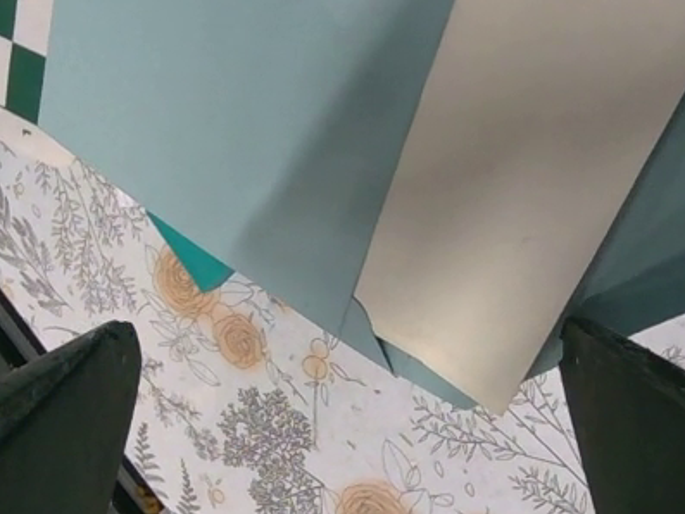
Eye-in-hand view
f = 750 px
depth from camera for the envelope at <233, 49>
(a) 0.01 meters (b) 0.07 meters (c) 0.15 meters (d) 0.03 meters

c

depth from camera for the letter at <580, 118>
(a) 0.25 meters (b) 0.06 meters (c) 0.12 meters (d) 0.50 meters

c

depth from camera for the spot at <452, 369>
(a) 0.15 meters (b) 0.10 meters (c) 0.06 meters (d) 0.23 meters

a

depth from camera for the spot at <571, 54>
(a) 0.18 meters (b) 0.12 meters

b

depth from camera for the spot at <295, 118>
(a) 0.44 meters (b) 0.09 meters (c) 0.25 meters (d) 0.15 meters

d

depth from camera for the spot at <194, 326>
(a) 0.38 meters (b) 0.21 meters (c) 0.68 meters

a

